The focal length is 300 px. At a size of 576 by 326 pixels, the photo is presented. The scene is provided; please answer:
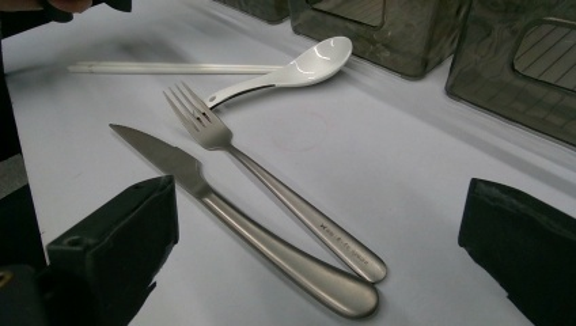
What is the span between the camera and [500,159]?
0.529ft

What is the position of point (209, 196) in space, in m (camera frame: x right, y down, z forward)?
(-0.047, 0.020, 0.177)

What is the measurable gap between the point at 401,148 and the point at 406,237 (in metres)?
0.058

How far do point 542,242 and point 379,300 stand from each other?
7.7 cm

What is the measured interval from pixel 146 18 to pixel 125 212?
0.419 metres

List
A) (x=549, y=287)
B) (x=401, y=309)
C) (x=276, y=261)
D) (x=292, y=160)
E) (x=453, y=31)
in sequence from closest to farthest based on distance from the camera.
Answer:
1. (x=549, y=287)
2. (x=401, y=309)
3. (x=276, y=261)
4. (x=292, y=160)
5. (x=453, y=31)

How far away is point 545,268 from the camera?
0.066 metres

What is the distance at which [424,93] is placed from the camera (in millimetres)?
205

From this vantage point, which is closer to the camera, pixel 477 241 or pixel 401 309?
pixel 477 241

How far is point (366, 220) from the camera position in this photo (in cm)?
15.3

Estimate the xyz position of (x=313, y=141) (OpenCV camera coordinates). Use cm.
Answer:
(1.7, -1.4, 19.5)

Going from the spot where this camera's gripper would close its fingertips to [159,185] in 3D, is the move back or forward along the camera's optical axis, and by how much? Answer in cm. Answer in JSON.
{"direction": "back", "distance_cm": 3.9}

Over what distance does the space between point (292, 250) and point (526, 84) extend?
15.6 cm

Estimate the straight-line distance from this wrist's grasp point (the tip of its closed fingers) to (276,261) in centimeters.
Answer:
5.6

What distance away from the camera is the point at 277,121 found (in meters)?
0.214

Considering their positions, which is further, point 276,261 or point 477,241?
point 276,261

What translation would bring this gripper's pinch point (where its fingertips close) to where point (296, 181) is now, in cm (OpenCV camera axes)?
(-0.3, 0.5, 6.5)

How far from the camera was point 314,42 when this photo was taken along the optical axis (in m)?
0.276

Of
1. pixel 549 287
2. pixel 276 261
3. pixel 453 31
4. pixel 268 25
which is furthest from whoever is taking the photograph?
pixel 268 25

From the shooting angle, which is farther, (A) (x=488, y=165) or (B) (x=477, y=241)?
(A) (x=488, y=165)

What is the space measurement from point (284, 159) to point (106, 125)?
166 millimetres

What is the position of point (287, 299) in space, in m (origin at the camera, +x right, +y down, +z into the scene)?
(0.000, 0.063, 0.135)

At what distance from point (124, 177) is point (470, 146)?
0.224 m

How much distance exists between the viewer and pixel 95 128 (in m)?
0.250

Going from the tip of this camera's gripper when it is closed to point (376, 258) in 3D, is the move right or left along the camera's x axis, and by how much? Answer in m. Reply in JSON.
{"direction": "right", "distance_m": 0.033}

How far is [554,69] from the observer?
0.488 feet

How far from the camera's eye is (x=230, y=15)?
348 millimetres
